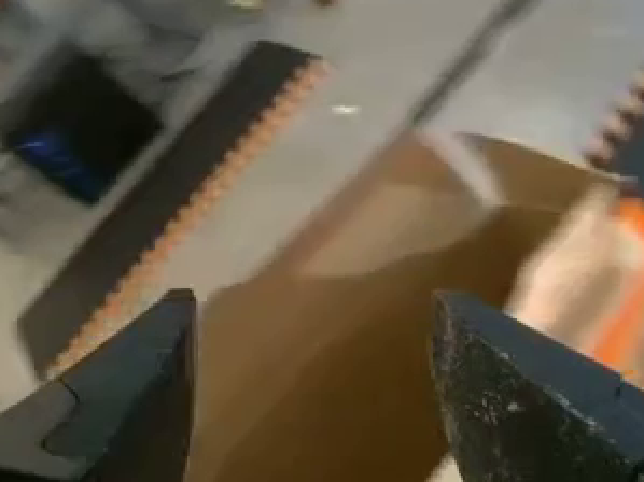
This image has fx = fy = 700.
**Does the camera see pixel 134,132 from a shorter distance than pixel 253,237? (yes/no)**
No

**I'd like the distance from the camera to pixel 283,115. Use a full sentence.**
The depth of pixel 283,115 is 231cm.

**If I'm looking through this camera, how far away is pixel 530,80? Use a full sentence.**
The distance from the camera to pixel 530,80 is 179cm.

